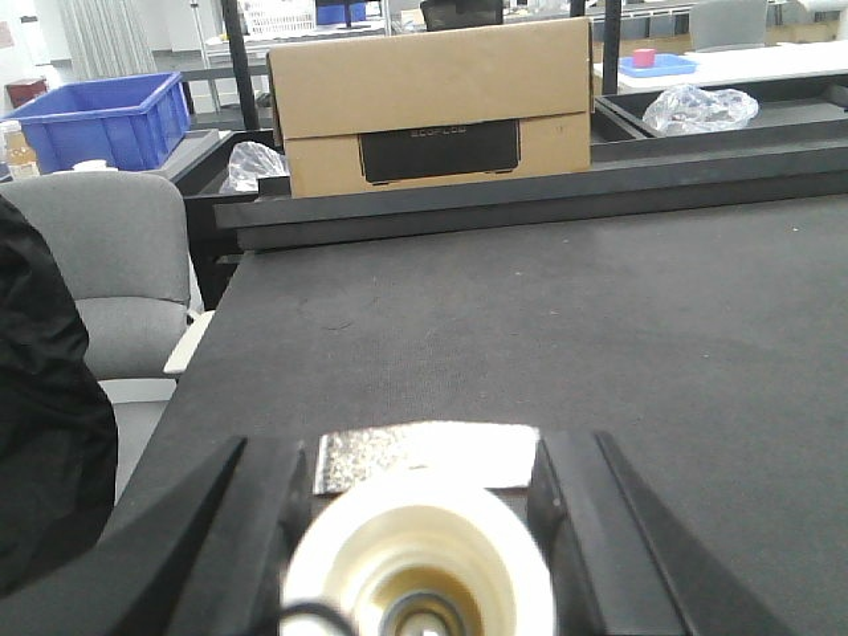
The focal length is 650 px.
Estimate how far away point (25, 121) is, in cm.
148.6
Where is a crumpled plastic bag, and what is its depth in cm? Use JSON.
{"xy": [696, 106], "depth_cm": 173.3}
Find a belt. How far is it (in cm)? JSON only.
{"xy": [531, 306], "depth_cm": 79.8}
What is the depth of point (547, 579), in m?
0.089
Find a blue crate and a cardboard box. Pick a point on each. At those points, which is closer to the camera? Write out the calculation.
Blue crate: pixel (101, 121), depth ≈ 150.7 cm
Cardboard box: pixel (432, 98), depth ≈ 96.2 cm
Comparison: 96.2 < 150.7
Closer: cardboard box
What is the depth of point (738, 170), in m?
1.004
